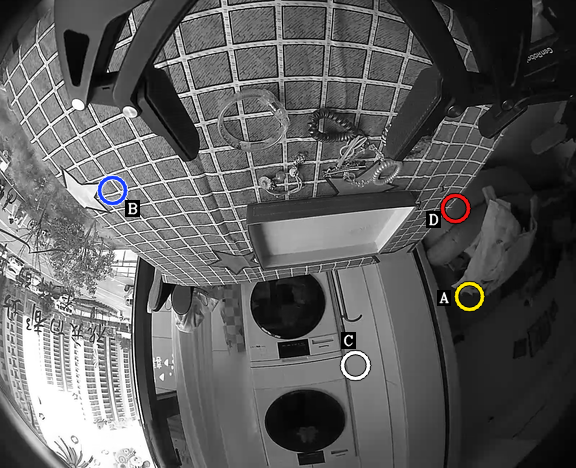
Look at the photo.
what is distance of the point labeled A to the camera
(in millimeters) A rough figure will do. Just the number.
1191
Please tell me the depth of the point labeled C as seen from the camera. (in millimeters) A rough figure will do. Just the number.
1169
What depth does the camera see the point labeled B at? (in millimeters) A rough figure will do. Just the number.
254
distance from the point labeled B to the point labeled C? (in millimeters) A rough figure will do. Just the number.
1498
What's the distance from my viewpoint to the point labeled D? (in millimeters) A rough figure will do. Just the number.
956
